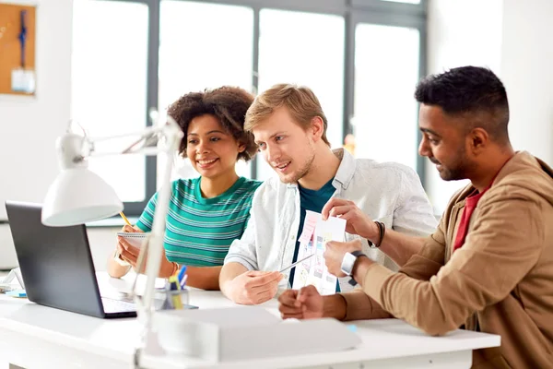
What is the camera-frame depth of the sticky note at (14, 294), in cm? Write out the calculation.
Edges: (5, 293), (26, 294)
Real size parallel to the image plane ≈ 6.5 cm
Size in the image = √((26 − 5)² + (294 − 293)²) = 21 px
Focal length ≈ 790 px
Depth = focal length × real size ÷ size in the image = 790 × 6.5 ÷ 21 = 244.5 cm
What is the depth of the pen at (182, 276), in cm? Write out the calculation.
Edges: (182, 265), (180, 284)
Real size parallel to the image plane ≈ 4.4 cm
Size in the image = √((182 − 180)² + (284 − 265)²) = 19 px
Depth = focal length × real size ÷ size in the image = 790 × 4.4 ÷ 19 = 182.9 cm
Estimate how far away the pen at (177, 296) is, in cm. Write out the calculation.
Edges: (173, 275), (178, 309)
Real size parallel to the image plane ≈ 7.7 cm
Size in the image = √((178 − 173)² + (309 − 275)²) = 34 px
Depth = focal length × real size ÷ size in the image = 790 × 7.7 ÷ 34 = 178.9 cm
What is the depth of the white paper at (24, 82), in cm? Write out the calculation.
Edges: (23, 68), (23, 92)
Real size parallel to the image plane ≈ 12.9 cm
Size in the image = 92 − 68 = 24 px
Depth = focal length × real size ÷ size in the image = 790 × 12.9 ÷ 24 = 424.6 cm
